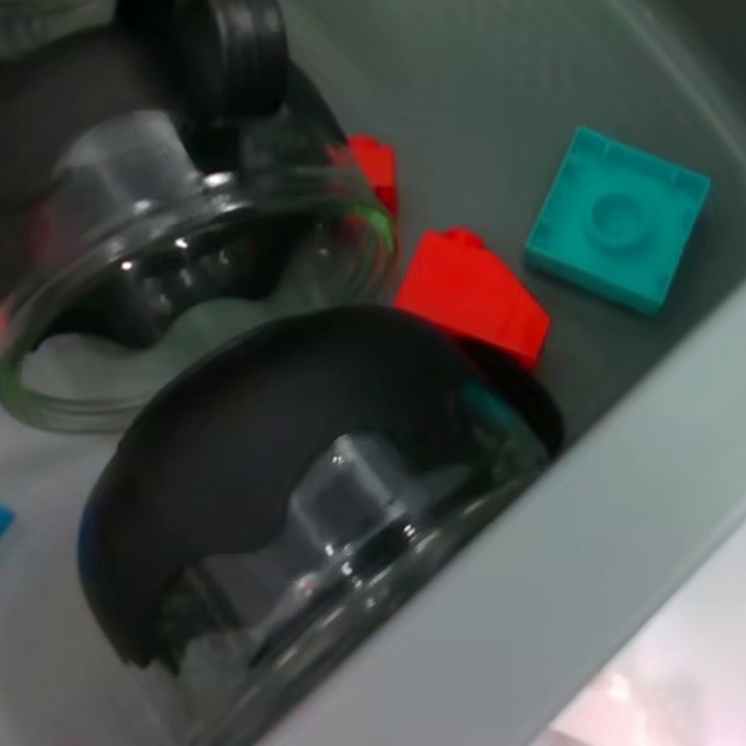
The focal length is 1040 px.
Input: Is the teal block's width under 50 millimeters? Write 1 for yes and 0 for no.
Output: 1
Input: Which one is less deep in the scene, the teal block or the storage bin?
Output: The nearer one is the storage bin.
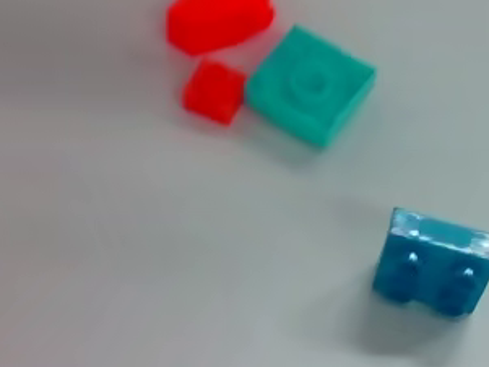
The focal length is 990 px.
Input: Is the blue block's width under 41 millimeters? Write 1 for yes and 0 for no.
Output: 1
